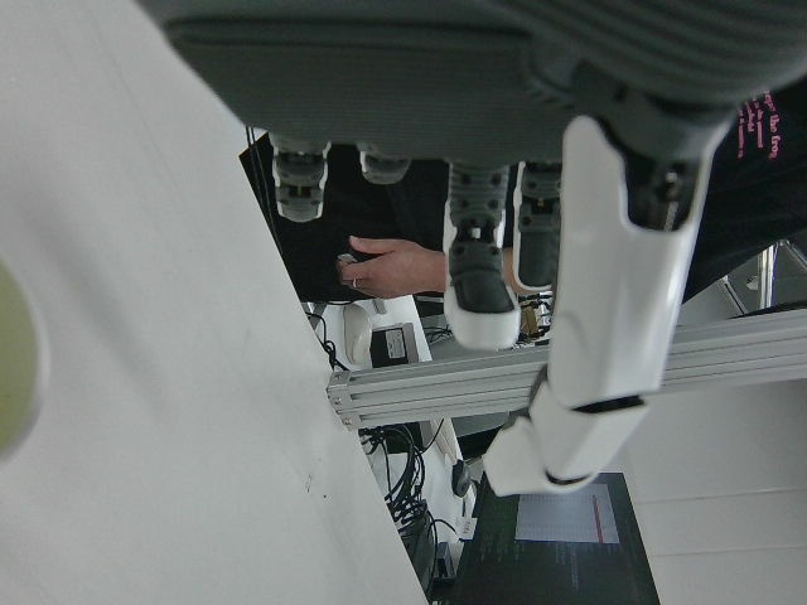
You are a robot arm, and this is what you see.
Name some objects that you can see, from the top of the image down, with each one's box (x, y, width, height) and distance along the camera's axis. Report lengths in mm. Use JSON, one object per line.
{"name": "white computer mouse", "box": [343, 304, 29, 62], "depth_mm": 1001}
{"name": "aluminum profile beam", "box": [328, 310, 479, 119], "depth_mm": 533}
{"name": "black cable bundle", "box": [359, 421, 97, 171], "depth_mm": 924}
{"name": "black monitor", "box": [431, 474, 228, 131], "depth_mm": 1012}

